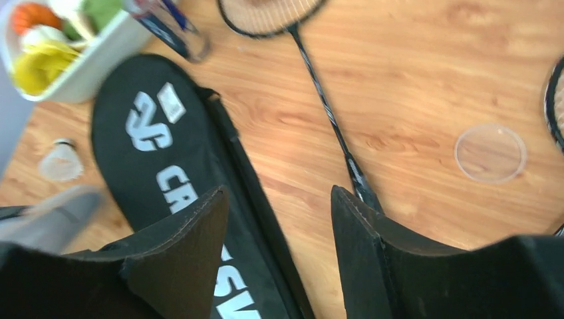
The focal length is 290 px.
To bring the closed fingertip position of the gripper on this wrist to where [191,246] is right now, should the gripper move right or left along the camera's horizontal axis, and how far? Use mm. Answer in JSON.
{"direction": "left", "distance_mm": 22}

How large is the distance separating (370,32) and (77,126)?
0.549 meters

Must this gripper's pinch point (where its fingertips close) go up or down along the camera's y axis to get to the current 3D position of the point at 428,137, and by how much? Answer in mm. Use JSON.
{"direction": "up", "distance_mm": 42}

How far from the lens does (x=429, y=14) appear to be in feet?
1.202

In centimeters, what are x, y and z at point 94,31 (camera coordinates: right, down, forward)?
(-33.5, -22.9, 51.3)

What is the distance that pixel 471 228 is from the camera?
30.5 cm

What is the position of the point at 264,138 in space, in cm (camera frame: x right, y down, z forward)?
(-2.1, -2.7, 40.8)

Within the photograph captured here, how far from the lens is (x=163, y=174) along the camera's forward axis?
0.449 m

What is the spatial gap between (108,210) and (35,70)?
0.260 meters

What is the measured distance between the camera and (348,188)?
14.02 inches

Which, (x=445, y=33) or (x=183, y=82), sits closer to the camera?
(x=445, y=33)

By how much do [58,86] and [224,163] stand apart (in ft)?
1.051

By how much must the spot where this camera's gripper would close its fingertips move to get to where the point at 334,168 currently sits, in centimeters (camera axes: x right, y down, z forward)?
(7.7, -0.4, 21.7)

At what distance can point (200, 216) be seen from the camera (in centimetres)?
10.0

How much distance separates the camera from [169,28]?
0.397m

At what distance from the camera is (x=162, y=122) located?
1.523 feet

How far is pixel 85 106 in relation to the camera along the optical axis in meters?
0.549

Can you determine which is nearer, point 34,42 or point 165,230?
point 165,230

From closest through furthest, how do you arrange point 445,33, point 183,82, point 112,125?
point 445,33, point 183,82, point 112,125

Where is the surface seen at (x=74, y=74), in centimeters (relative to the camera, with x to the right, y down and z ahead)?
(-33.7, -13.8, 46.5)

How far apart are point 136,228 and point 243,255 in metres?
0.194

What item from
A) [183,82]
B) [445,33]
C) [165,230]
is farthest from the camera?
[183,82]

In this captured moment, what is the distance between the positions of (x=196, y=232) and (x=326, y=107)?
30.7 centimetres

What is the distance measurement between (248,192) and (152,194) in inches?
6.68

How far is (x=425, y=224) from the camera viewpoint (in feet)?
1.049

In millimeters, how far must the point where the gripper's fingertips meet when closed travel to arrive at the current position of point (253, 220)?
237

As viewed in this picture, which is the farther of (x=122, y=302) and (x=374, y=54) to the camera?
(x=374, y=54)
